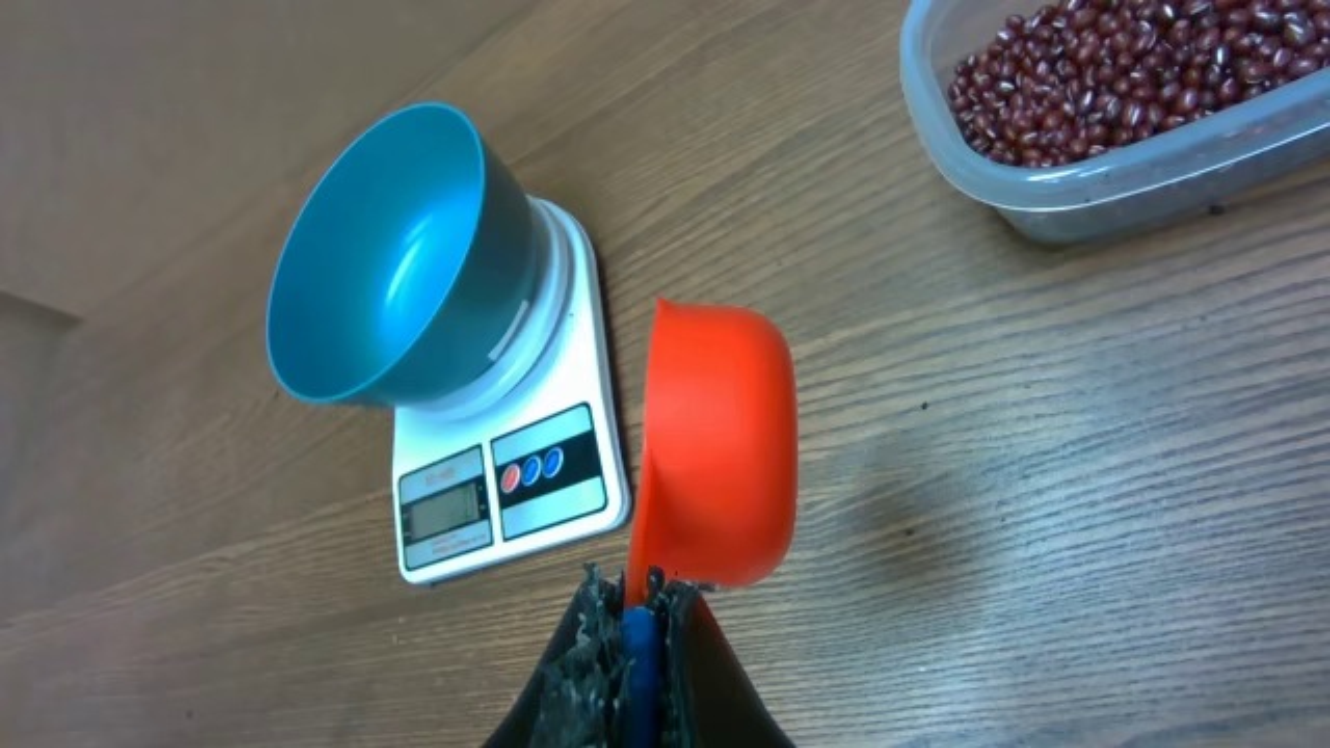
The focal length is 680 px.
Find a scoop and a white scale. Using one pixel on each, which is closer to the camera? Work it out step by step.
Scoop: pixel (717, 487), depth ≈ 10.3 cm
White scale: pixel (510, 481), depth ≈ 35.5 cm
Compare the depths: 10.3 < 35.5
Closer: scoop
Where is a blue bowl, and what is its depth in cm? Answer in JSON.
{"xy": [404, 279], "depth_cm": 42.0}
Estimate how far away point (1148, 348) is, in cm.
24.1
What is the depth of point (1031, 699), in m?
0.225
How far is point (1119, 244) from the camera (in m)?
0.257
